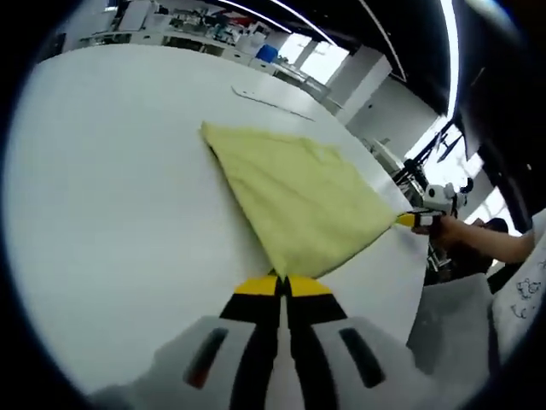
How far off is the surface at 264,256 from whoever took this picture?
Approximately 14.2 centimetres.
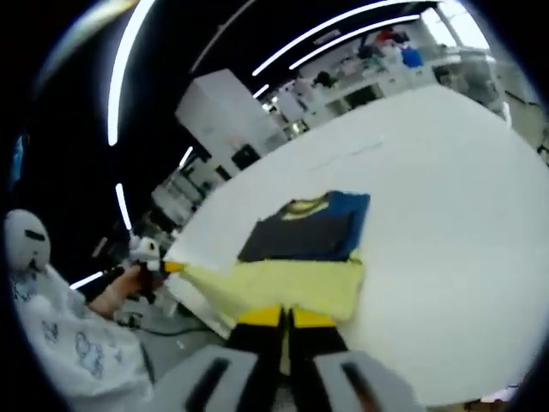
How far off is the surface at 202,296 from whoever took this picture?
Approximately 48.5 centimetres.
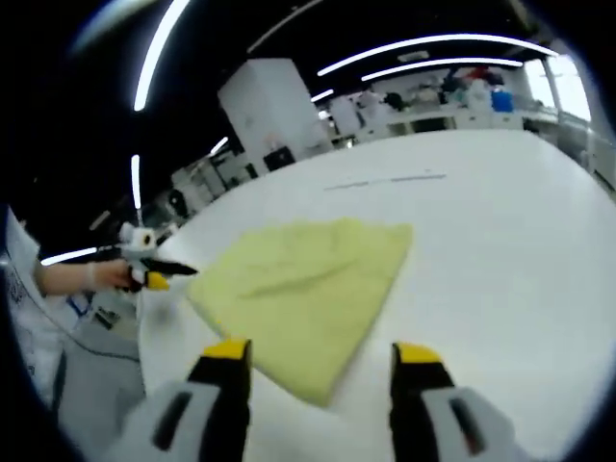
How far off is the surface at 168,326 from whoever took this picture?
Approximately 27.1 centimetres.
